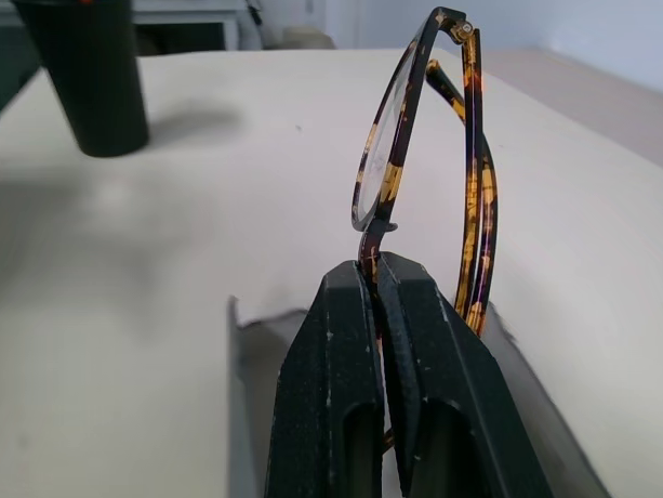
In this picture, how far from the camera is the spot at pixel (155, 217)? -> 28.4 cm
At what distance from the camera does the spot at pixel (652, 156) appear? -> 39.6 cm
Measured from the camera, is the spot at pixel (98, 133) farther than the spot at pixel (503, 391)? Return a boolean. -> true
